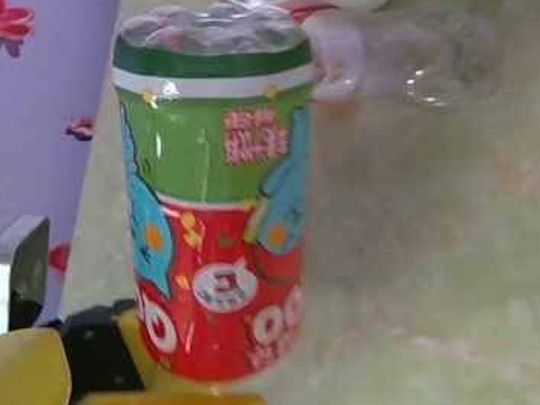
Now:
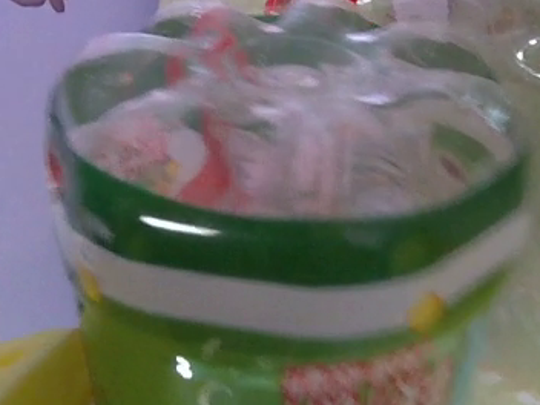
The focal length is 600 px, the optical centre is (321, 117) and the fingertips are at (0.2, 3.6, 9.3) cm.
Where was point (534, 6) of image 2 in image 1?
[418, 50]
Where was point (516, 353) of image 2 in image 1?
[415, 310]
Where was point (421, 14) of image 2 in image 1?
[343, 57]
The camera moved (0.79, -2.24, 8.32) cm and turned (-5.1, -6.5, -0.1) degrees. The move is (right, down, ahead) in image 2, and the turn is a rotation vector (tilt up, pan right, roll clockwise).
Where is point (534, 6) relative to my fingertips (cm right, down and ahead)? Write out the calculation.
Same point in image 1: (418, 50)
Lens distortion: small
Without the rotation = (418, 50) rotated by (5.1, 6.5, 0.1) degrees = (492, -7)
Parallax in x = 492 − 534 = -42 px
Pixels from centre = 492 − 321 = 171 px
Depth = (focal length × move right − pixels from centre × move ahead) ÷ parallax = (600 × 0.79 − 171 × 8.32) ÷ (-42) = (474 − 1422.72) ÷ (-42) = -948.72 ÷ (-42) = 22.6 cm
Right of the camera = (x − centre x) × depth ÷ focal length = (534 − 321) × 22.6 ÷ 600 = 8.0 cm
Down from the camera = (y − centre y) × depth ÷ focal length = (6 − 117) × 22.6 ÷ 600 = -4.2 cm
From the fingertips = (right, down, depth) − fingertips = (8.0, -4.2, 22.6) − (0.2, 3.6, 9.3) = (7.8, -7.8, 13.3) cm
Between the fingers? no
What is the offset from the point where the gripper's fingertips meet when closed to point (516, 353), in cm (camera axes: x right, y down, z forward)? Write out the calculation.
Same point in image 1: (415, 310)
Lens distortion: small
Without the rotation = (415, 310) rotated by (5.1, 6.5, 0.1) degrees = (483, 257)
Parallax in y = 257 − 353 = -96 px
Pixels from centre = 257 − 117 = 140 px
Depth = (focal length × move down − pixels from centre × move ahead) ÷ parallax = (600 × (-2.24) − 140 × 8.32) ÷ (-96) = (-1344 − 1164.8) ÷ (-96) = -2508.8 ÷ (-96) = 26.1 cm
Right of the camera = (x − centre x) × depth ÷ focal length = (516 − 321) × 26.1 ÷ 600 = 8.5 cm
Down from the camera = (y − centre y) × depth ÷ focal length = (353 − 117) × 26.1 ÷ 600 = 10.3 cm
From the fingertips = (right, down, depth) − fingertips = (8.5, 10.3, 26.1) − (0.2, 3.6, 9.3) = (8.3, 6.7, 16.8) cm
Between the fingers? no
